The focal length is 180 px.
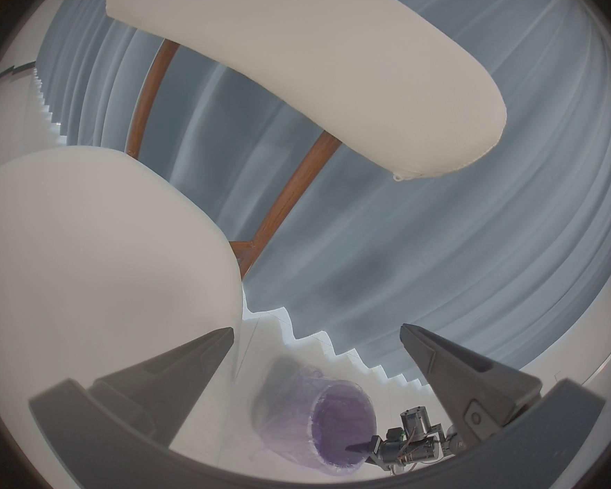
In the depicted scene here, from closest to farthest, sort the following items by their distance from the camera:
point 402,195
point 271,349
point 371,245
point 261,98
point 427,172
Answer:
point 427,172 → point 261,98 → point 402,195 → point 371,245 → point 271,349

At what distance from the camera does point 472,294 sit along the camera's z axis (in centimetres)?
46.9

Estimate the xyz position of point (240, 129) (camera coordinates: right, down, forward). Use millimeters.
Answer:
(-138, -240, 327)

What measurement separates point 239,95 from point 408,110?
1.082 ft

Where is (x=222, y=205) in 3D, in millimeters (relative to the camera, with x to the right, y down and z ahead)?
(-208, -97, 423)

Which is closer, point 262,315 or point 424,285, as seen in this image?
point 424,285

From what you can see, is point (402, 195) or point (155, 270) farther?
point (402, 195)

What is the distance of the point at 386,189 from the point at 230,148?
34.0cm

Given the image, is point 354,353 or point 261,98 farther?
point 354,353

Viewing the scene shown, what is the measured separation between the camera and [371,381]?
0.758 m

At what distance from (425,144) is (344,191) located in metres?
0.256

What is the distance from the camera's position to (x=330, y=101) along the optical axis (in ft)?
0.426

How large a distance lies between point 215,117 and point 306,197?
263mm

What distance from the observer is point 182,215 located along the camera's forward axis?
7.13 inches

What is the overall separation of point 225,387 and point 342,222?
0.337m

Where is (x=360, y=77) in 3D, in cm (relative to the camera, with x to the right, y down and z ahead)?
(4.1, -12.9, 10.3)

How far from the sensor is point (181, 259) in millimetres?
153

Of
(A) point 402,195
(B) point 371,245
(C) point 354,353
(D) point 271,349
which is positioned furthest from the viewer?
(C) point 354,353

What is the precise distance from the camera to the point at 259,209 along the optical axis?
391mm

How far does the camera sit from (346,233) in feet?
1.348

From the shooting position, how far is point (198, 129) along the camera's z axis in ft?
0.967

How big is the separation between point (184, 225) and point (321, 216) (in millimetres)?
275

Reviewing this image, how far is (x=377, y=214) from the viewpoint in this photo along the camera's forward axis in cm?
39.4
